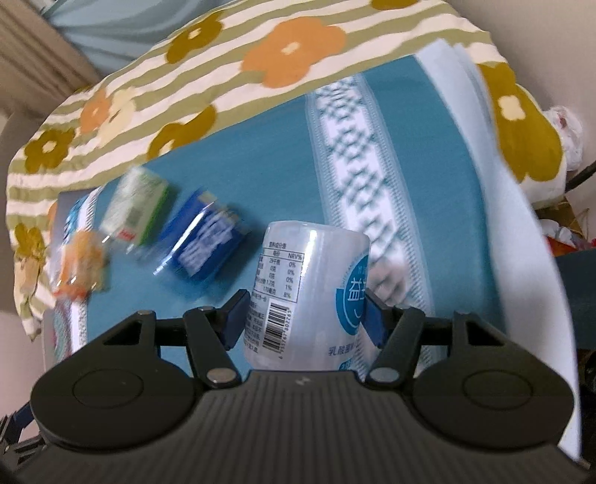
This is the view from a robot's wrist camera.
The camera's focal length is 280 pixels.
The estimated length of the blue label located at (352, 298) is 2.9 centimetres.
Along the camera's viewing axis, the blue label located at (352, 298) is 11.6 centimetres out.
